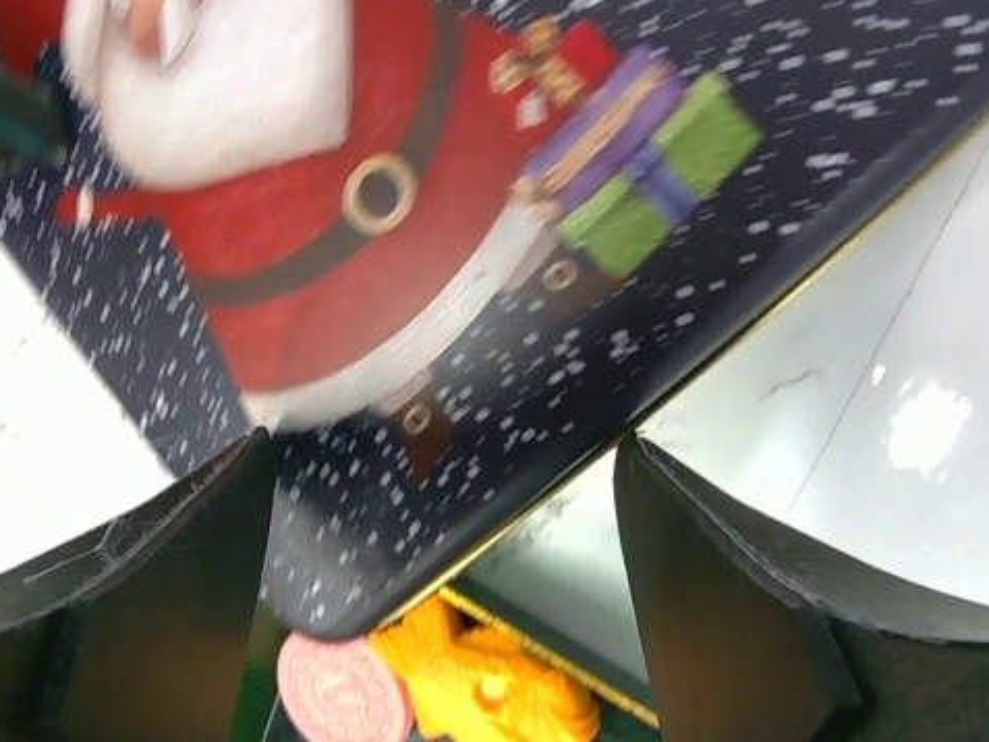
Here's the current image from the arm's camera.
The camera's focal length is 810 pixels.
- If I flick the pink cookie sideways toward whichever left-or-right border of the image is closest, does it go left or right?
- left
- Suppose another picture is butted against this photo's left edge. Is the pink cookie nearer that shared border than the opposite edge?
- yes
